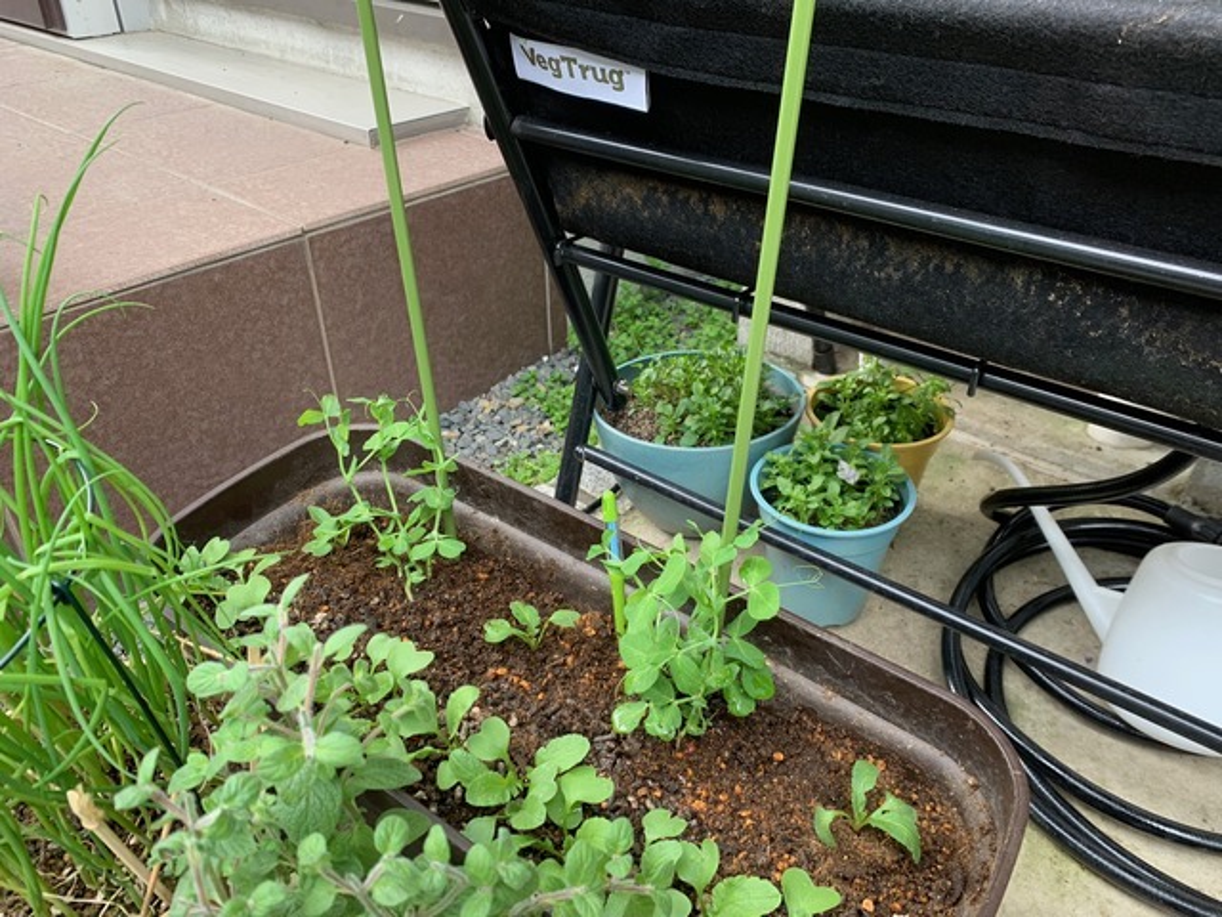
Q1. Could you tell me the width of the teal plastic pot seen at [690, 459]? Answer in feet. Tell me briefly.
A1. Approximately 0.7 ft.

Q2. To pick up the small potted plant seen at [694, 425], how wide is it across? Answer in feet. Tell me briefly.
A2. I'd say 0.7 ft.

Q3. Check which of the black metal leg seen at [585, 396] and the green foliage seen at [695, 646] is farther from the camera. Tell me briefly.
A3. The black metal leg sits farther back.

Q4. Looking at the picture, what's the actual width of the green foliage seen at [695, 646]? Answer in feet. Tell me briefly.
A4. Just about 0.3 ft.

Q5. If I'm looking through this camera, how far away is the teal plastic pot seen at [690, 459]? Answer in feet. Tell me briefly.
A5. That's 4.4 ft.

